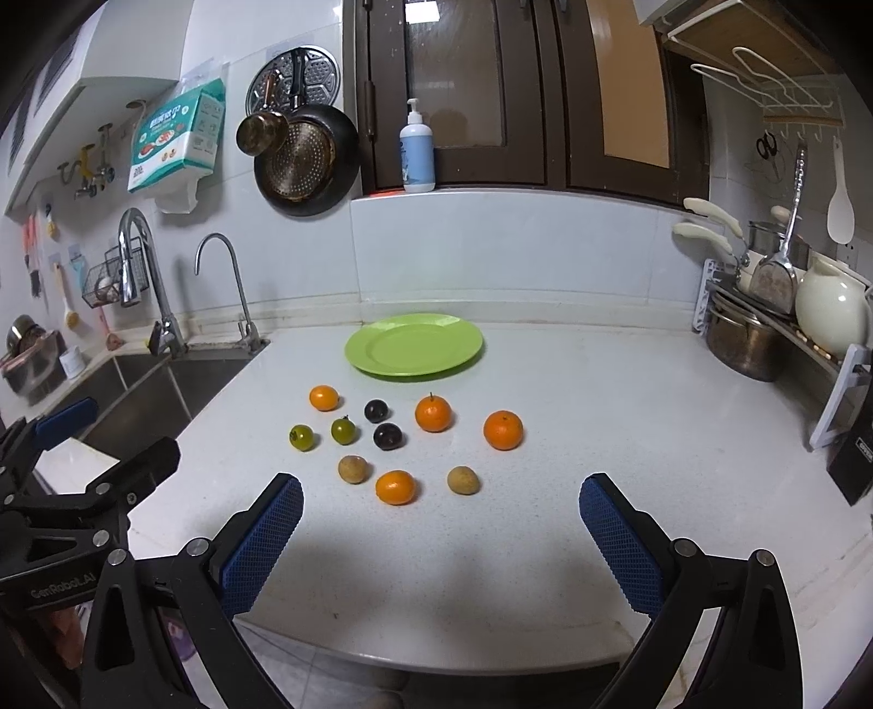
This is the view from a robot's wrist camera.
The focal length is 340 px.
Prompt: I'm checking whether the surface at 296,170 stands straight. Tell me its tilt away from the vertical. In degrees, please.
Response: 3°.

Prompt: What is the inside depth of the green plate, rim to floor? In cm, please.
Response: 1.7 cm.

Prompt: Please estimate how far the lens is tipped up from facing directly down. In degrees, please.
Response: 63°.

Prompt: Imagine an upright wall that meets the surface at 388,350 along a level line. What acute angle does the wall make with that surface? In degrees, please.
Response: 87°.

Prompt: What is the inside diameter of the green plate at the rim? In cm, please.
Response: 19.2 cm.

